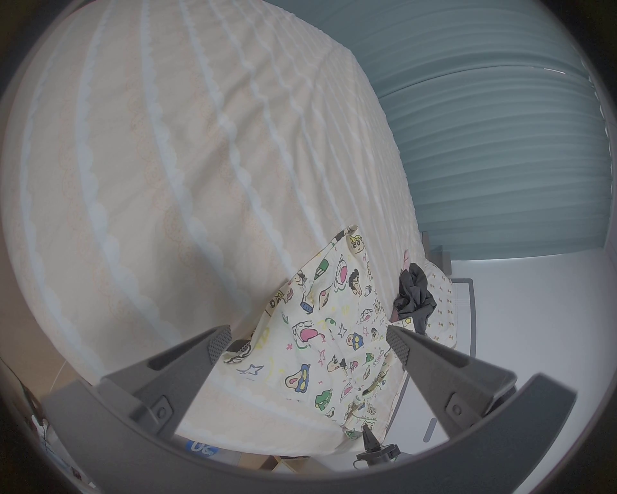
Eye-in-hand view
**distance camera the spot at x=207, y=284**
It's roughly 5.6 inches from the lens.

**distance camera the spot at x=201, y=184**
It's roughly 5.5 inches from the lens.

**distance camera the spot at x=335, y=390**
It's roughly 9.9 inches from the lens.

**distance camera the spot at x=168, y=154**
It's roughly 4.5 inches from the lens.

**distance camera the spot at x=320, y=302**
It's roughly 9.1 inches from the lens.

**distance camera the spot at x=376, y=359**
It's roughly 16.1 inches from the lens.

